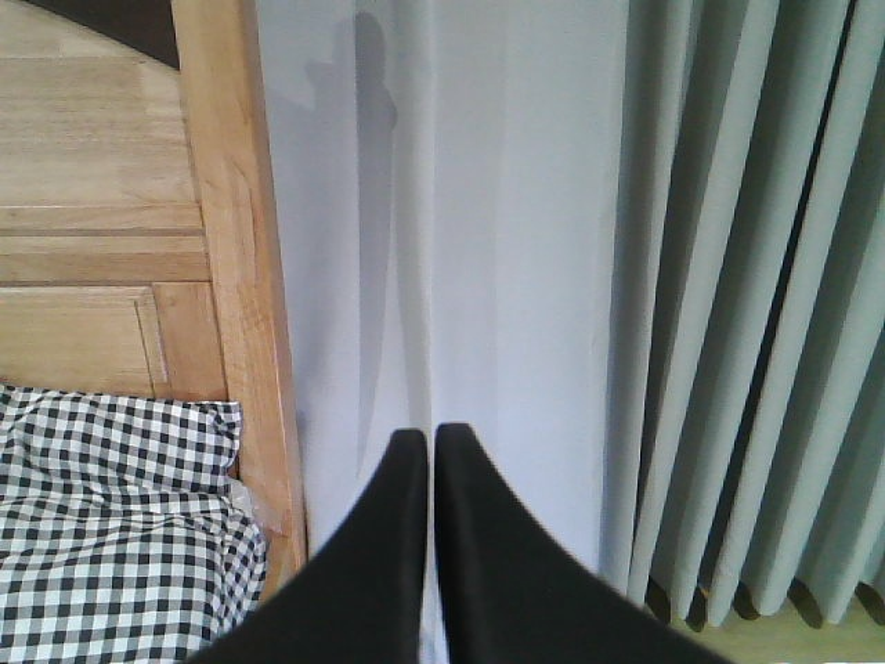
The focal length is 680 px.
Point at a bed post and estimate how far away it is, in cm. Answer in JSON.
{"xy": [216, 31], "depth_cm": 62.5}
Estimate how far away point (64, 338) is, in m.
0.761
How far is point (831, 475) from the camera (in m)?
1.150
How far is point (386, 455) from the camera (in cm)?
10.4
